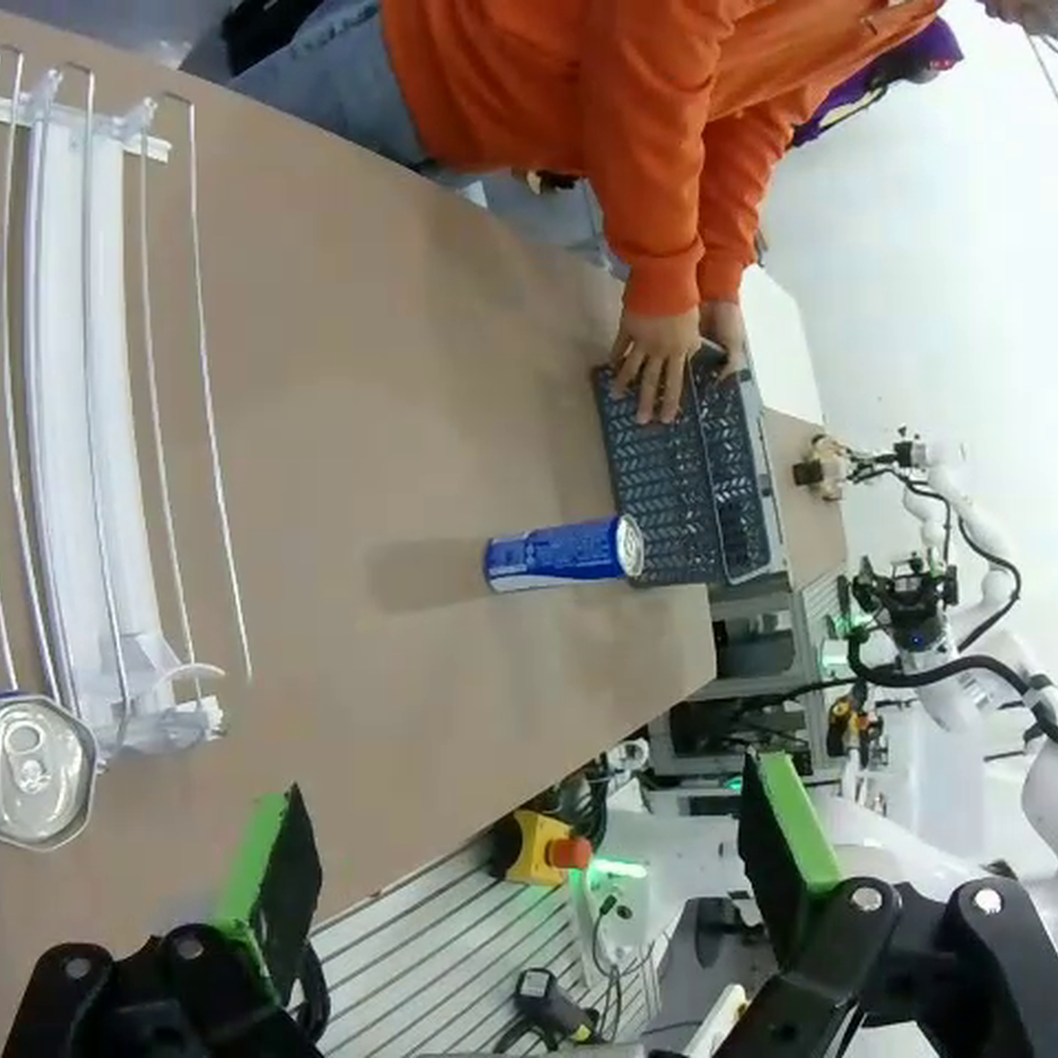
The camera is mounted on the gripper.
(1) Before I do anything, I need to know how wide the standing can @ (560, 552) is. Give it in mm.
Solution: 48
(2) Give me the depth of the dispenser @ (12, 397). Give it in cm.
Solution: 35.3
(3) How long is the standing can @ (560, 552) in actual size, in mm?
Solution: 145
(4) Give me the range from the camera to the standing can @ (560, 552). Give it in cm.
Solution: 65.8
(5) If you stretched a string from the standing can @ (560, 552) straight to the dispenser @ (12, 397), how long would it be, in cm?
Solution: 43.5
